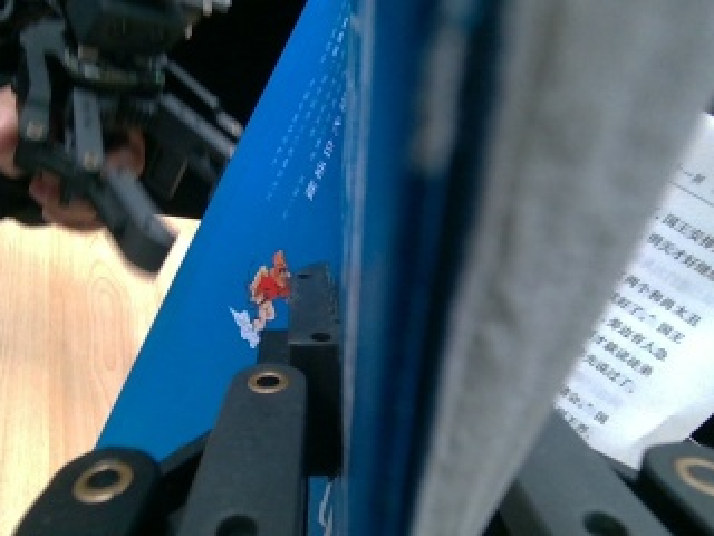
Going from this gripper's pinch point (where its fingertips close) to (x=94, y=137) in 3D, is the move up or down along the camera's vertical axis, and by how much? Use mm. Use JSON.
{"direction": "up", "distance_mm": 62}

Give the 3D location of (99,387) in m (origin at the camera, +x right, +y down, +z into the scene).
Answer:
(-0.189, 0.088, 0.338)

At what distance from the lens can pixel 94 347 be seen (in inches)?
14.51

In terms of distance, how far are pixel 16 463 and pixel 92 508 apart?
0.29 m

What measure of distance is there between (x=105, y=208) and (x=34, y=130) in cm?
5.2

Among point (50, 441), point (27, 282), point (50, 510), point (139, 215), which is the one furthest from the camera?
point (27, 282)

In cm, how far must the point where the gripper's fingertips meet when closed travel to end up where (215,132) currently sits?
16.9

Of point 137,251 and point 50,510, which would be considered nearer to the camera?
point 50,510

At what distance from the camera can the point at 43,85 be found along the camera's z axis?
0.19m

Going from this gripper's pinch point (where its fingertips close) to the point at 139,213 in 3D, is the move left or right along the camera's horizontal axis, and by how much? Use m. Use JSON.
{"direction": "left", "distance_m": 0.077}

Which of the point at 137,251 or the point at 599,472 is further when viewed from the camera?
the point at 137,251

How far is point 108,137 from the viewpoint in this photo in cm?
22.8

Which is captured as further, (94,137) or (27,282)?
(27,282)

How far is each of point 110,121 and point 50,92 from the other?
2.8 cm

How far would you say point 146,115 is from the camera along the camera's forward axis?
0.23 m

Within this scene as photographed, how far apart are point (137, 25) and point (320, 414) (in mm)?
194

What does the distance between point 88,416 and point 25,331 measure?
0.10 metres

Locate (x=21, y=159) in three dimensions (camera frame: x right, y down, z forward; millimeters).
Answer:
(-142, -46, 192)

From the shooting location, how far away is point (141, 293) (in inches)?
17.55

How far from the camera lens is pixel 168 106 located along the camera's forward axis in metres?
0.23

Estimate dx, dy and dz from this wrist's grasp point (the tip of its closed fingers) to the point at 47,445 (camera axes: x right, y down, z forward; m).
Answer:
(-0.192, 0.105, 0.173)

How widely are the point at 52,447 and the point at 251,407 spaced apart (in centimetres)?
30.0

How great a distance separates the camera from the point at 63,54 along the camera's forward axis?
19.9 cm

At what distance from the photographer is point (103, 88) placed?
20.8 centimetres

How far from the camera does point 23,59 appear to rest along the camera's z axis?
193mm

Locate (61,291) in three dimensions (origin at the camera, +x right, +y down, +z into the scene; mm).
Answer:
(-261, 21, 404)

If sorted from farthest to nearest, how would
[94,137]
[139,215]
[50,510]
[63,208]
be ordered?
1. [63,208]
2. [94,137]
3. [139,215]
4. [50,510]
